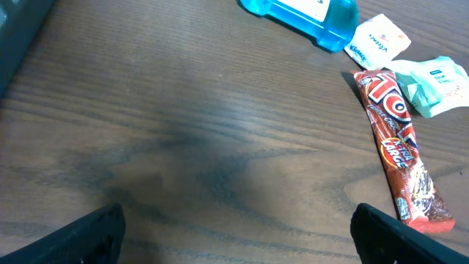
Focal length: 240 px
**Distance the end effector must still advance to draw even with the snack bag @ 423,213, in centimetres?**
9.0 centimetres

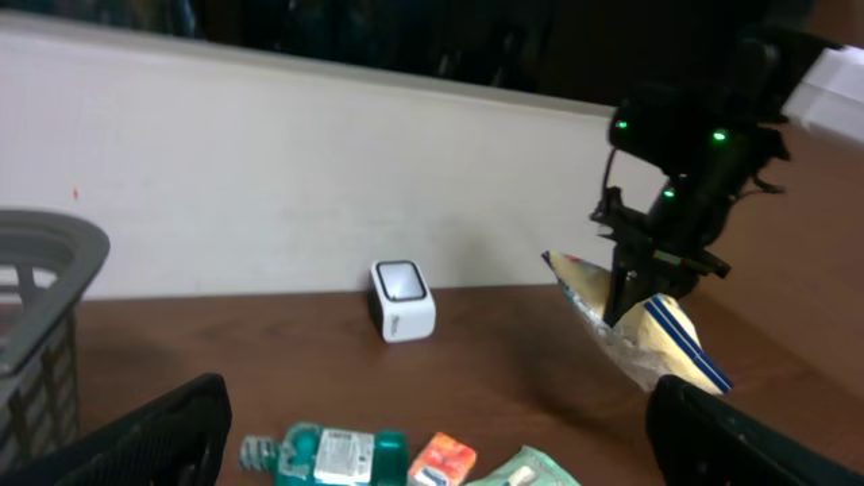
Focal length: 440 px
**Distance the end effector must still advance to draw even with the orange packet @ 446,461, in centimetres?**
26.0 centimetres

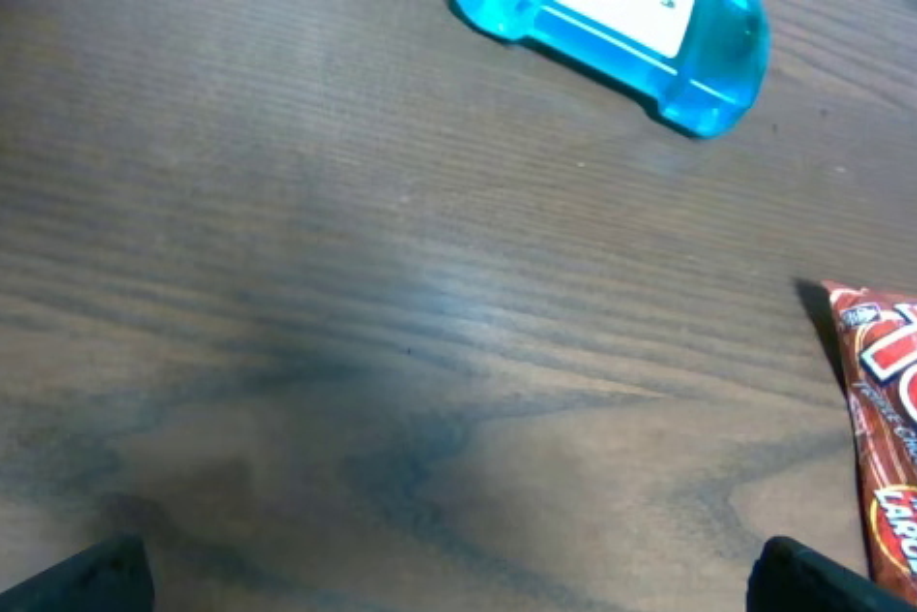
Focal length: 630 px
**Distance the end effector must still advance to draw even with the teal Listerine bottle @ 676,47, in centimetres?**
20.6 centimetres

